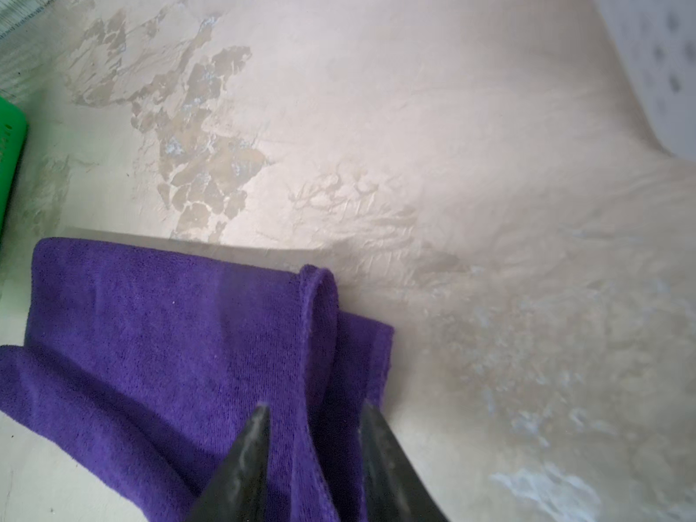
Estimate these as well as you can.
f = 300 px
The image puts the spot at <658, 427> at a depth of 11.6cm.
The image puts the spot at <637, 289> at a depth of 12.3cm.
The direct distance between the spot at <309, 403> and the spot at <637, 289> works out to 13.3cm.
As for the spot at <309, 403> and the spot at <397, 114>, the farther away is the spot at <397, 114>.
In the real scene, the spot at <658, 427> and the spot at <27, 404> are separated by 34.6cm, point to point.
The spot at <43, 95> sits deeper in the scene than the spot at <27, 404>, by 11.5cm.
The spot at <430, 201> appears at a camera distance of 15.1cm.
